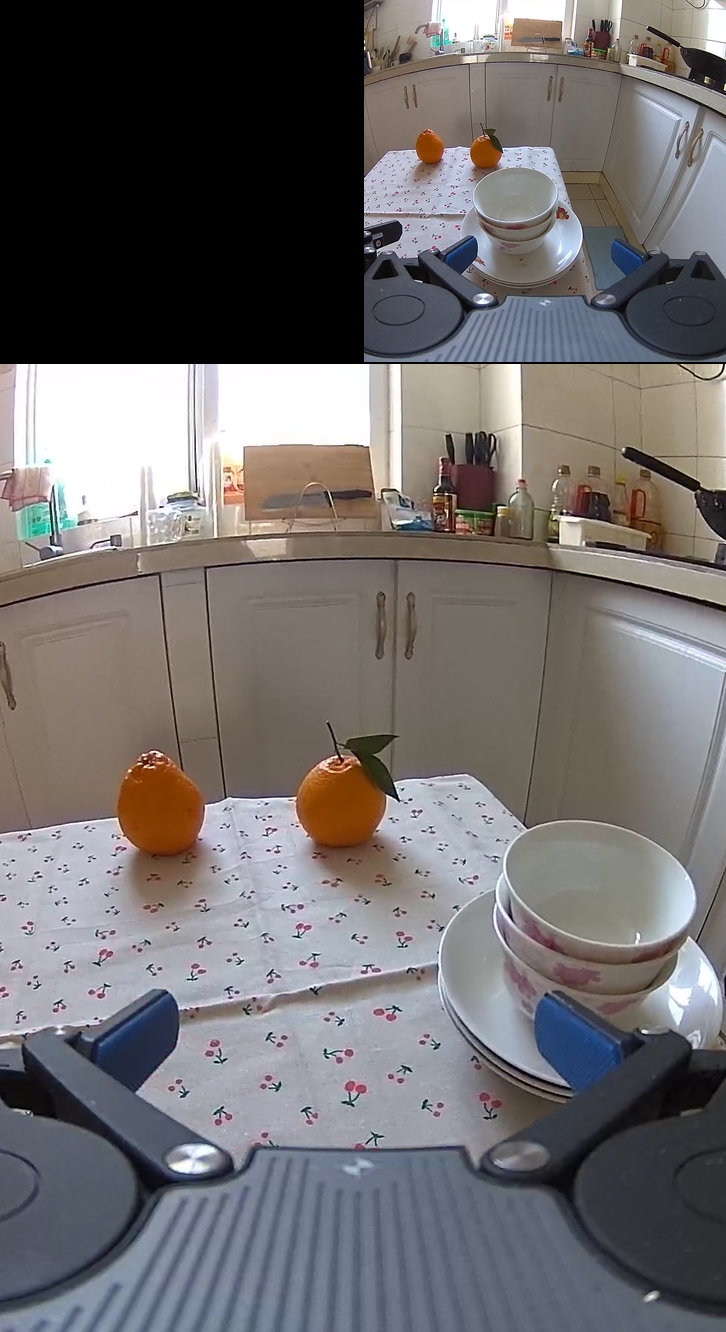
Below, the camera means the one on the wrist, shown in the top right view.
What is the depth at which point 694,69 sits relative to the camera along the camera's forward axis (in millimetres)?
642

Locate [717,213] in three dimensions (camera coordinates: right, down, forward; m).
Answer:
(0.528, 0.091, 0.467)

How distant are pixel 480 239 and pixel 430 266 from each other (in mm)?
248

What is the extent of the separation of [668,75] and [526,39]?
104.4cm

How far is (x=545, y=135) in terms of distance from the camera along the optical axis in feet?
4.011

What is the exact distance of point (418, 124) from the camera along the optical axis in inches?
41.88

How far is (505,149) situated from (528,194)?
0.346 metres

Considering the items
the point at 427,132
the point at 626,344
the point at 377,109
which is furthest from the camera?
the point at 377,109

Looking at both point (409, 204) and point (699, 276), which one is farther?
point (409, 204)

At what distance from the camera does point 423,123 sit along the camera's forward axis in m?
1.066

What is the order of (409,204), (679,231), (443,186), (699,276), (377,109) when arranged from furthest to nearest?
(377,109) → (679,231) → (443,186) → (409,204) → (699,276)

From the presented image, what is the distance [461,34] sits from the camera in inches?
47.66

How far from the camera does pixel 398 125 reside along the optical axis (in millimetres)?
1035

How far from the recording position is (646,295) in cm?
5.1

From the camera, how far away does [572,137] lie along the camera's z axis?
1.245 m

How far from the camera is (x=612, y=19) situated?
1.116 m

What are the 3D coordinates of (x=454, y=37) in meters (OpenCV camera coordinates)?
(-0.700, -1.125, 1.213)

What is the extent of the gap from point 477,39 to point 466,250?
5.061ft

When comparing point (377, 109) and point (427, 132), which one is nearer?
point (427, 132)

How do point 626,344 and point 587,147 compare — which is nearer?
point 626,344

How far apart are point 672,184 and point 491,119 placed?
0.975 m

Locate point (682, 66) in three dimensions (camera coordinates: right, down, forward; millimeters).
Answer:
(943, -801, 1031)

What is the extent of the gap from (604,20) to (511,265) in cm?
165.8
